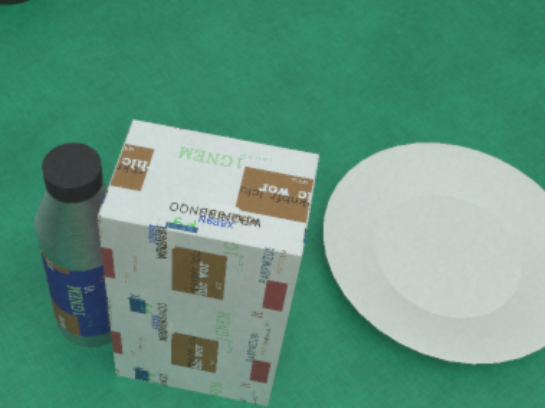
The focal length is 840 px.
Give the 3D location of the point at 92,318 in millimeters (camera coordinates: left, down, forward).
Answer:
(109, 69, 509)

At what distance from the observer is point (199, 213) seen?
1.299ft

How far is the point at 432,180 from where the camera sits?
2.094 feet

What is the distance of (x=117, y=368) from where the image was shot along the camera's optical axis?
521 millimetres

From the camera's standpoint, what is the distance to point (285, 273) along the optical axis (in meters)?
0.403

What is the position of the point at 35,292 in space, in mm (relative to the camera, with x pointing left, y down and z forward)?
(158, 59, 559)

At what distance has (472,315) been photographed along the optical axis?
22.73 inches

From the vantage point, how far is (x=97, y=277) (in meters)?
0.475

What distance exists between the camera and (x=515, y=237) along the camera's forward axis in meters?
0.618

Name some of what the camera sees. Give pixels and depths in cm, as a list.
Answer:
- bottle [74,243]: 44.8 cm
- plate [453,253]: 60.6 cm
- box [203,257]: 40.3 cm

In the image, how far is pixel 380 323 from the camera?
0.552 meters
